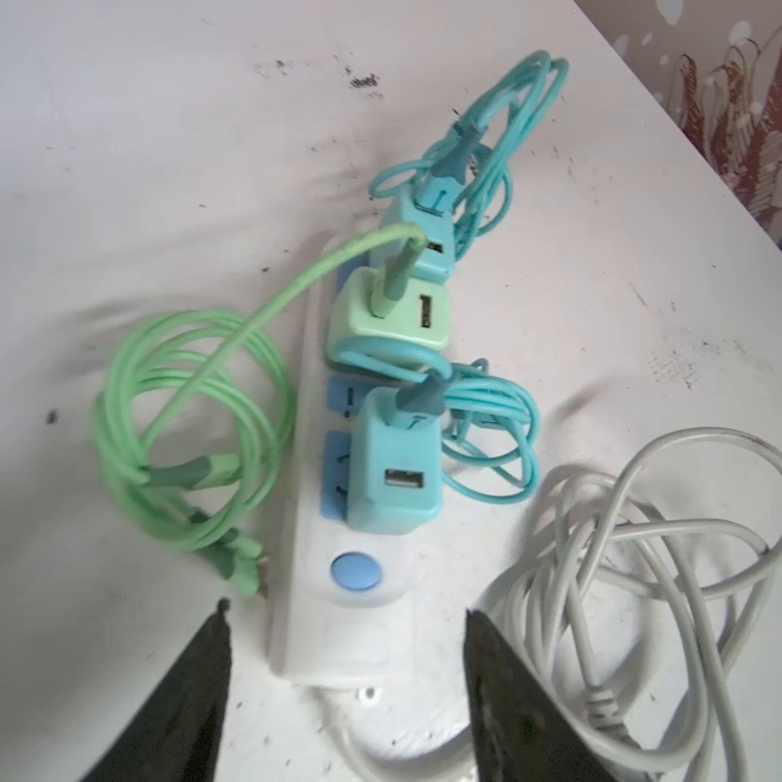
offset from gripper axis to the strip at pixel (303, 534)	left 0.015 meters and down 0.031 meters
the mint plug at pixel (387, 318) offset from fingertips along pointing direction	0.089 meters
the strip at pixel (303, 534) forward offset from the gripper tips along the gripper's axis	0.058 meters
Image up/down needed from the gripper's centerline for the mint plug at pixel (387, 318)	up
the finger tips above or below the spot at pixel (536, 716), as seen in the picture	above
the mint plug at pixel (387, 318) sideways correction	right 0.016 meters
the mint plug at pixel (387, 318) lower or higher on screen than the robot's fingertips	higher
